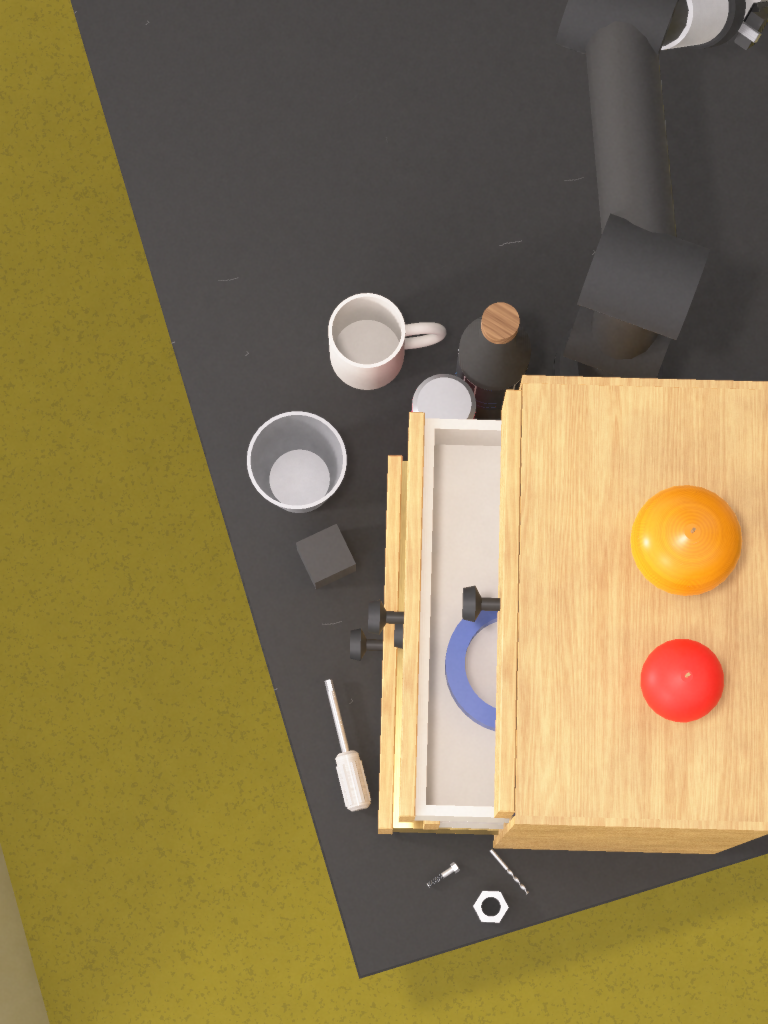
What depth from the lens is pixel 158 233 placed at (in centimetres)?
228.2

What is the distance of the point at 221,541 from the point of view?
2.966m

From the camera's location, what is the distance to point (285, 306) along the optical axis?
227.1cm

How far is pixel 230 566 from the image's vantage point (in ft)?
9.713

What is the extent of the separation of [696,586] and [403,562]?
0.395m

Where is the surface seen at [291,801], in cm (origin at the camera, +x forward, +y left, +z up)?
(291.2, 10.5, -33.0)

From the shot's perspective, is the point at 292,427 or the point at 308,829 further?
the point at 308,829

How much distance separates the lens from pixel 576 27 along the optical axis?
195.8 cm

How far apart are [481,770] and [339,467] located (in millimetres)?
311

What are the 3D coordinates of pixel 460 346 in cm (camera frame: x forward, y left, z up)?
(212.0, -6.3, 13.7)

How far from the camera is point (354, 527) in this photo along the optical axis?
223.5 cm

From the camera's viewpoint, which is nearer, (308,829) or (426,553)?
(426,553)

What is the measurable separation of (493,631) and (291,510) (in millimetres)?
245

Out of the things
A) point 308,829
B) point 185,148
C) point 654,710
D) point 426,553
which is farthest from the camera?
point 308,829

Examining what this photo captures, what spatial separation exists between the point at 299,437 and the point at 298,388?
0.202 ft

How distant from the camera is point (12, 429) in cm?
298.9

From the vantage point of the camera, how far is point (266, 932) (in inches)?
113.59
